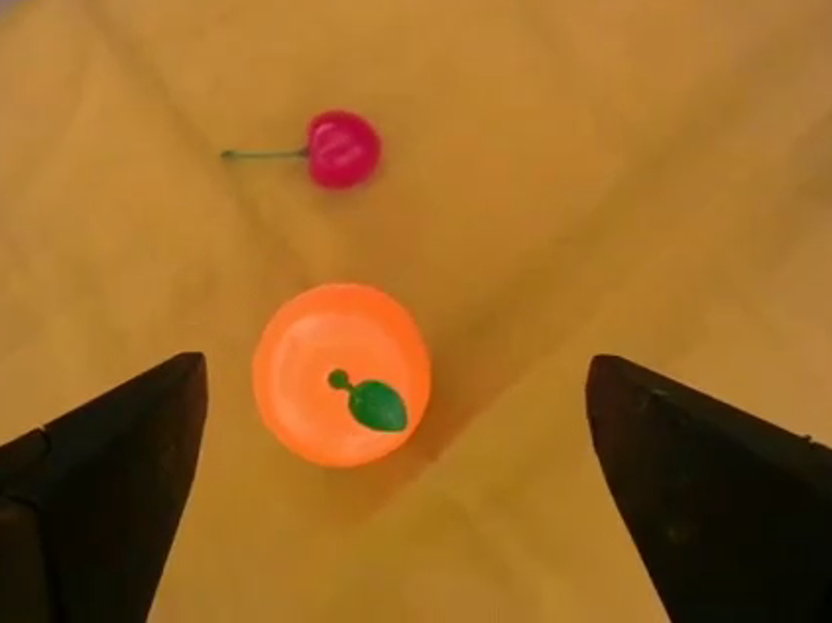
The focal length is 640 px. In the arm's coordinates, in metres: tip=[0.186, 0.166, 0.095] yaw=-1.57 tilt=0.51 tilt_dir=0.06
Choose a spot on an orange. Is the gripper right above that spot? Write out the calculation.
Orange: pixel (341, 354)
Spot straight below the gripper: (372, 385)
Gap right in the picture ≈ -0.008 m
Gap up in the picture ≈ 0.008 m
Picture right, in the arm's axes = (cos(yaw), sin(yaw)) = (cos(-1.57), sin(-1.57)) = (0.001, -1.000)
Picture up, in the arm's axes = (-sin(yaw), cos(yaw)) = (1.000, 0.001)
Move = gap right · picture right + gap up · picture up = -0.008 · (0.001, -1.000) + 0.008 · (1.000, 0.001) = (0.008, 0.008) m
Goal = tip + move = (0.186, 0.166) + (0.008, 0.008) = (0.194, 0.174) m
Length of the move = √(0.008² + 0.008²) = 0.011 m
Lined up (within 0.02 m)? 0.011 < 0.02, so yes
